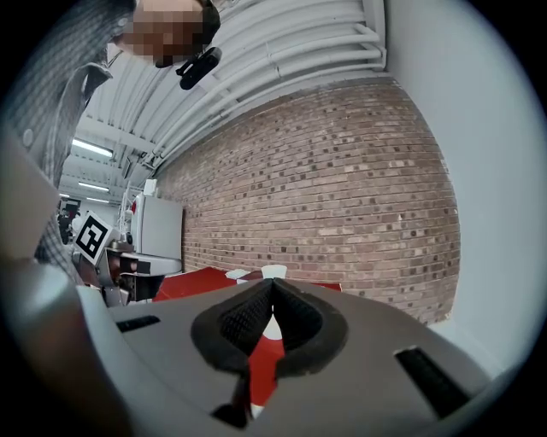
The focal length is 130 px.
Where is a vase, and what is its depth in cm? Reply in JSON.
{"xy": [274, 271], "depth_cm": 37.8}
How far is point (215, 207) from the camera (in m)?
1.279
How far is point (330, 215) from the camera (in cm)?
80.4
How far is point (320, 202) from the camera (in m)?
0.842
